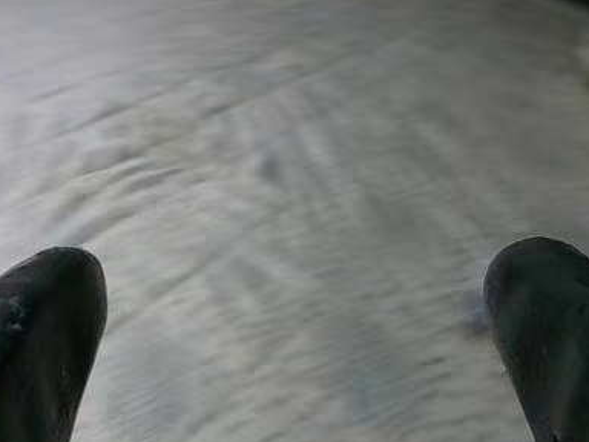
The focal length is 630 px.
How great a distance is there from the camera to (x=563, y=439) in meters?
0.080

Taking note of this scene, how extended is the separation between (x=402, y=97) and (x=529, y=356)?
77.8 centimetres

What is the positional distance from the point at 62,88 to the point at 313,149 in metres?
0.342

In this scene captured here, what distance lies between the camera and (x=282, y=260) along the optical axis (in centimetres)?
50.6

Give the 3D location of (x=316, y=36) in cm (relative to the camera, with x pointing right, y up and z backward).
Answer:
(3.5, 29.9, -102.9)

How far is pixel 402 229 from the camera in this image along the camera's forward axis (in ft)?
1.832

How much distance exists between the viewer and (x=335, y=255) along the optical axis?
1.692 feet

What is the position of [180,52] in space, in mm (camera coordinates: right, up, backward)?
(-168, 246, -917)

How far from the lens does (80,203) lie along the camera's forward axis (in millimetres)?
556

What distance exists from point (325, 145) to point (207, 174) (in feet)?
0.485

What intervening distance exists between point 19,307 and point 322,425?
1.069 feet

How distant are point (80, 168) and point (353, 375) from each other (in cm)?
35.8

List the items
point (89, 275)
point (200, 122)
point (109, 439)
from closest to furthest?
point (89, 275)
point (109, 439)
point (200, 122)

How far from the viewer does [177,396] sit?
38.0 cm

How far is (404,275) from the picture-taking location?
1.643 ft

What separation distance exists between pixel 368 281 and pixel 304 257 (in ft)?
0.187

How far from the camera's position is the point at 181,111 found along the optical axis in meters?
0.747

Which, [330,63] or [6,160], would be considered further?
[330,63]

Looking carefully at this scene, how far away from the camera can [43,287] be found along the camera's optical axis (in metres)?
0.077

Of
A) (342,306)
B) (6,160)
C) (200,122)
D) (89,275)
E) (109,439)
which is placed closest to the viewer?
(89,275)

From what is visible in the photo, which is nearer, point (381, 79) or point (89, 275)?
point (89, 275)

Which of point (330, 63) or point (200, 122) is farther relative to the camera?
point (330, 63)

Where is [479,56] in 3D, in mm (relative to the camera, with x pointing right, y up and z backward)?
(288, 257, -1001)
